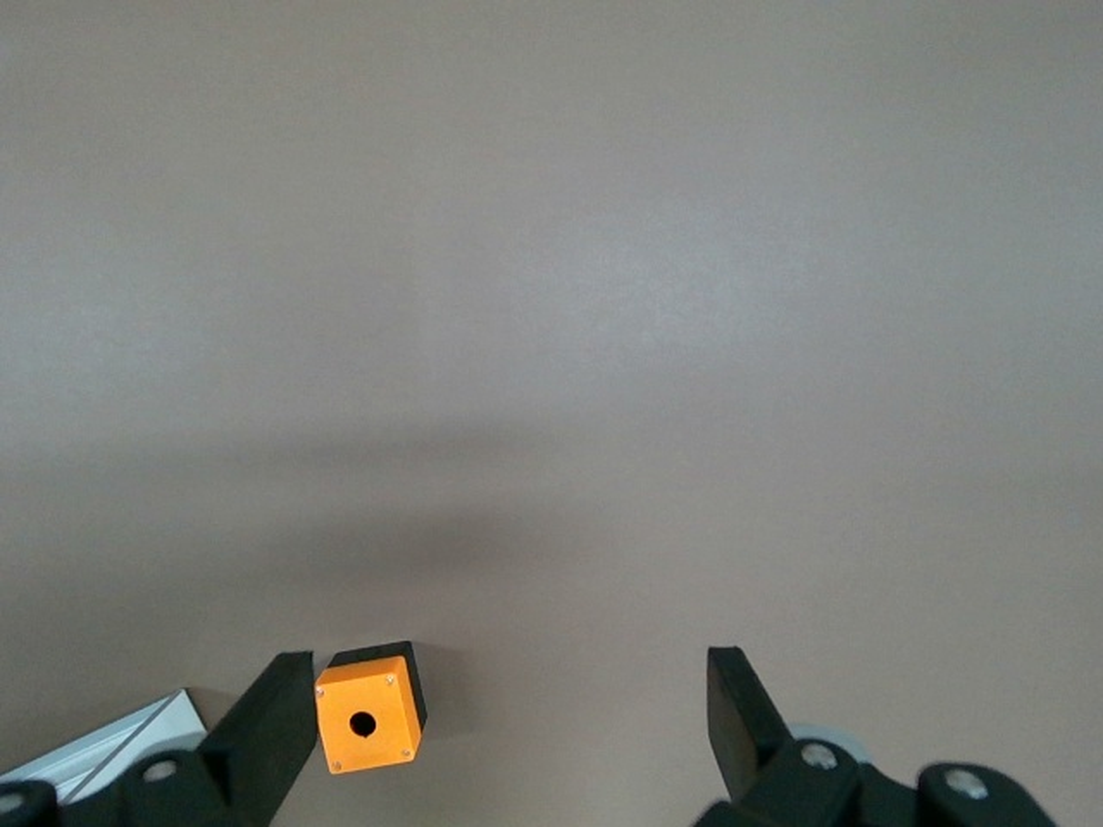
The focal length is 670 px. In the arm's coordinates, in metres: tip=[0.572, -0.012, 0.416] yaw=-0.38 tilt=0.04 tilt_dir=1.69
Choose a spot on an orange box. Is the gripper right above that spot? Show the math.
Orange box: pixel (369, 698)
Going straight down, the gripper lands at: (548, 444)
Gap right in the image ≈ -0.148 m
Gap up in the image ≈ -0.200 m
Image right, in the arm's axes = (cos(yaw), sin(yaw)) = (cos(-0.38), sin(-0.38)) = (0.929, -0.371)
Image up, in the arm's axes = (-sin(yaw), cos(yaw)) = (0.371, 0.929)
Move = gap right × image right + gap up × image up = -0.148 × (0.929, -0.371) + (-0.200) × (0.371, 0.929) = (-0.212, -0.131) m
Goal = tip + move = (0.572, -0.012) + (-0.212, -0.131) = (0.360, -0.143) m
Distance to move = √((-0.212)² + (-0.131)²) = 0.249 m
Lined up (within 0.02 m)? 0.249 ≥ 0.02, so no
